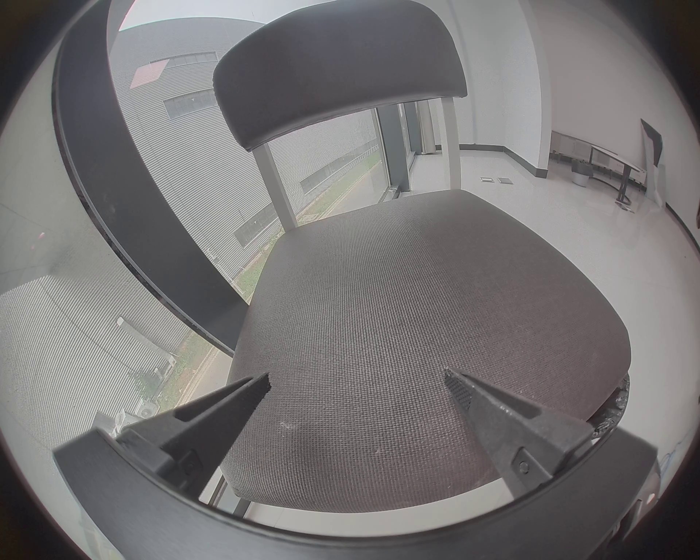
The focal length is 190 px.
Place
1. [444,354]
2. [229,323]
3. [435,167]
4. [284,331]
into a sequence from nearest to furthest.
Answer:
[444,354], [284,331], [229,323], [435,167]

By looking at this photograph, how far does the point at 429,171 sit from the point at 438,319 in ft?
6.73

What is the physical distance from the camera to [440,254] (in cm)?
18.7

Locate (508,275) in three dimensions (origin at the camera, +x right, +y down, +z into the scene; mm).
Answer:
(155, -5, 151)

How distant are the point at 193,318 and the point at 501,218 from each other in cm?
41.8

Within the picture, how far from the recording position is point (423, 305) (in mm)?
147

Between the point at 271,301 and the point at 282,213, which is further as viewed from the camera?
the point at 282,213

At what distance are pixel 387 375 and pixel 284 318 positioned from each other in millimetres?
109

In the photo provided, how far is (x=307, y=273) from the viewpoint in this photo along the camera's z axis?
0.21 metres

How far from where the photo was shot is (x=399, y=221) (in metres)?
0.24

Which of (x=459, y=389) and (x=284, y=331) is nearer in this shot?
(x=459, y=389)

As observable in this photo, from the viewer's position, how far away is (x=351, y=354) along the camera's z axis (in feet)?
0.44

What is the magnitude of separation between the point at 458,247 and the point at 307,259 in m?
0.18

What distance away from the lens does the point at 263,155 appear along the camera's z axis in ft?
0.91

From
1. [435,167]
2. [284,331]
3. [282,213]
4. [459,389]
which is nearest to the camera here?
[459,389]

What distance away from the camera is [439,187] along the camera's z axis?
1355 mm

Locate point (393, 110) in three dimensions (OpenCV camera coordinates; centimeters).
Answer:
(29.8, -116.0, 99.9)

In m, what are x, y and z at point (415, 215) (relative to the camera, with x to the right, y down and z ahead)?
(0.093, -0.091, 0.251)

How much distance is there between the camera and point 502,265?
6.30 inches

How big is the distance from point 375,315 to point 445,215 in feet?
0.64

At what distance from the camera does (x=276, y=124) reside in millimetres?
224

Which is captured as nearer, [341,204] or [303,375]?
[303,375]

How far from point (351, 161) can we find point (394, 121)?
0.61m
